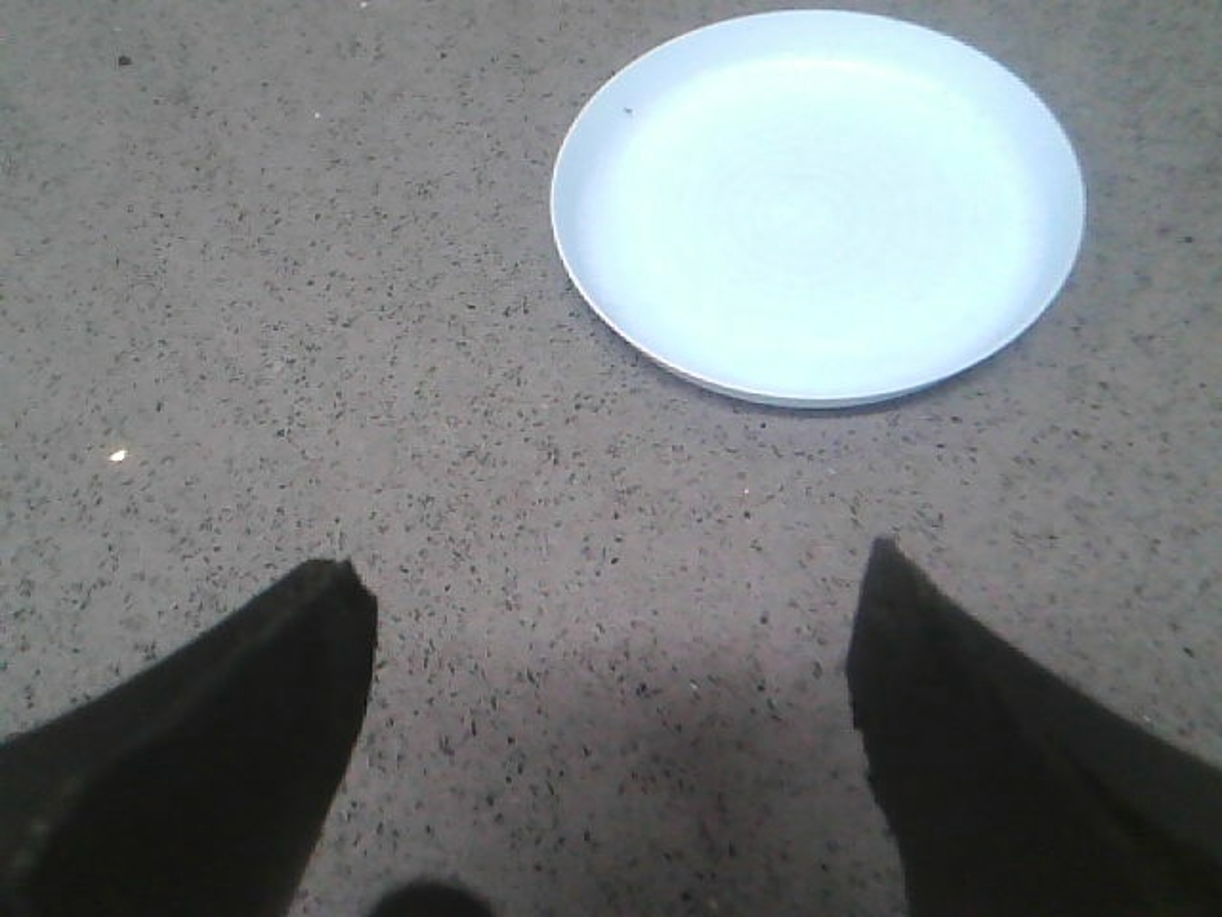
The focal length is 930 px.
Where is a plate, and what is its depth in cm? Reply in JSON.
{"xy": [821, 209], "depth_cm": 35.1}
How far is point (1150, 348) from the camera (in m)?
0.306
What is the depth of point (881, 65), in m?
0.375
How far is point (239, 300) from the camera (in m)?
0.354
